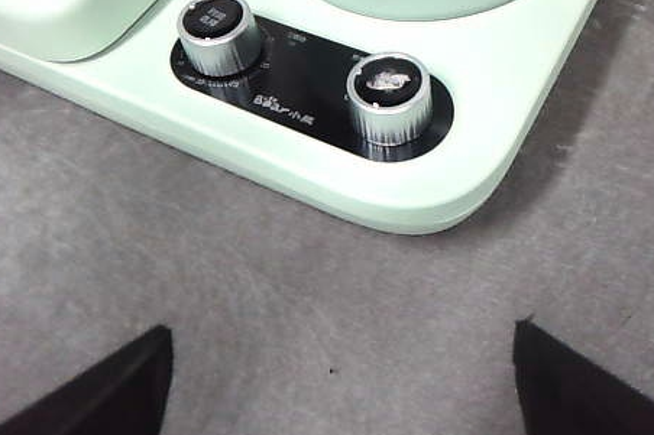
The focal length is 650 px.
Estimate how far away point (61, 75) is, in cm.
31.1
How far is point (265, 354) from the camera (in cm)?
27.8
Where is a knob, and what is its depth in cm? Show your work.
Position in the image: (219, 32)
Endpoints: (183, 49), (255, 20)
Size in the image = √((255 - 183)² + (49 - 20)²) = 78 px
True size ≈ 3.3 cm
Depth = focal length × true size / size in the image = 650 × 3.3 / 78 = 27.5 cm
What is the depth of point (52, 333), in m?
0.295
